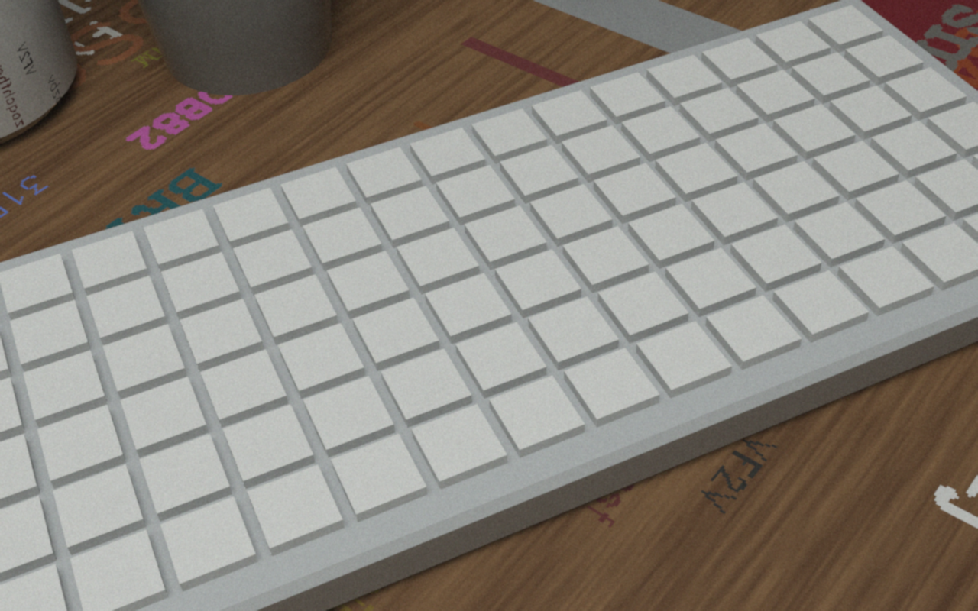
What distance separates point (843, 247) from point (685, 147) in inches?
2.21

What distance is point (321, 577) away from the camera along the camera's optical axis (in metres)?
0.25

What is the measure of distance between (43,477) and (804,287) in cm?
18.2

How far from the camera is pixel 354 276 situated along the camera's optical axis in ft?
1.01

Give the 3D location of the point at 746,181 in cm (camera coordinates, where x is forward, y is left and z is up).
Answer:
(33.2, -7.0, 3.3)

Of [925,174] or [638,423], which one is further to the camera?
[925,174]

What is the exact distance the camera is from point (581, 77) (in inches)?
15.48

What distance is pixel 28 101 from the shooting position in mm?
375

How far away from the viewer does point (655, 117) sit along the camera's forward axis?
34.9 cm

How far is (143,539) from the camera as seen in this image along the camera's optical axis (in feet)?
0.84

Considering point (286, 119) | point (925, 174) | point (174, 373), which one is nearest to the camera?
point (174, 373)

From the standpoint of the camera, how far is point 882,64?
0.36m

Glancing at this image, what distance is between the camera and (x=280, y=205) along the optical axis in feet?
1.10

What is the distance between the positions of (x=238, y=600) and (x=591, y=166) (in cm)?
15.2

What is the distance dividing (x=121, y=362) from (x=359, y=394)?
5.9cm

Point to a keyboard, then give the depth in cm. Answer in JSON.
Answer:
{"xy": [480, 321], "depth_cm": 29.6}

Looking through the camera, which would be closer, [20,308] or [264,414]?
[264,414]

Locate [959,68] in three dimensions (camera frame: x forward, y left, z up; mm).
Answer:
(388, -148, 75)
